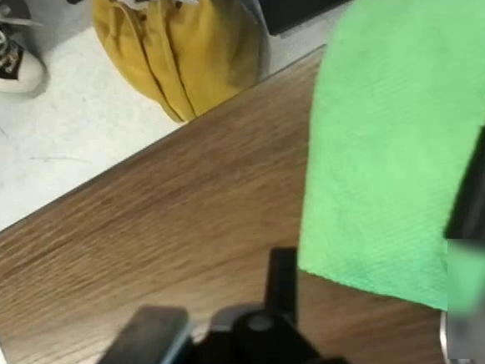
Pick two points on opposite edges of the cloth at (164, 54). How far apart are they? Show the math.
Physical size ≈ 23.2 cm
Edge pixels: (110, 58), (260, 49)
Size in pixels = sqrt((260 - 110)^2 + (58 - 49)^2) = 150 px
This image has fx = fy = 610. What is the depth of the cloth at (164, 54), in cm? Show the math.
Depth = focal length * physical size / size in pixels = 610 * 23.2 / 150 = 94.3 cm
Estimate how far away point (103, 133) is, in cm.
118.9
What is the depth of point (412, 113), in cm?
20.8
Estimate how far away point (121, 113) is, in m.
1.17
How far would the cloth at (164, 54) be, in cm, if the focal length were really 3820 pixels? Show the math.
Depth = focal length * physical size / size in pixels = 3820 * 23.2 / 150 = 590.8 cm
